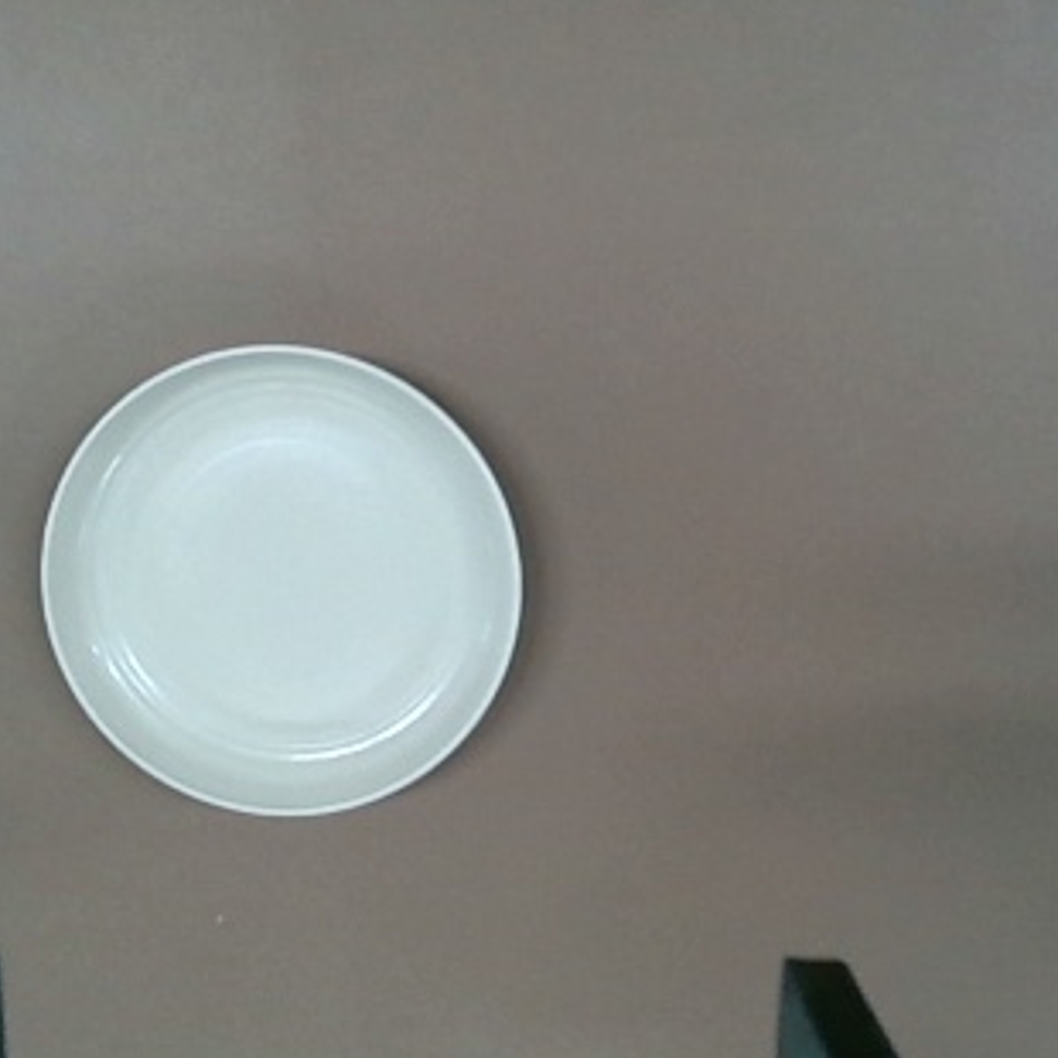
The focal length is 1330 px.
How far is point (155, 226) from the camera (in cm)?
54.6
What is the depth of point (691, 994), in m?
0.593
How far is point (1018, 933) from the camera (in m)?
0.582
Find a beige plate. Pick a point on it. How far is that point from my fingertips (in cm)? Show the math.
Where the fingertips would meet: at (402, 987), depth ≈ 16.4 cm
Beige plate: at (284, 578), depth ≈ 56.2 cm
Forward = object depth − fingertip depth = 56.2 − 16.4 = 39.8 cm
Right of the fingertips ≈ -7.6 cm
Down from the fingertips ≈ -2.9 cm
Total distance = √(forward² + right² + down²) = √(39.8² + (-7.6)² + (-2.9)²) = 40.6 cm
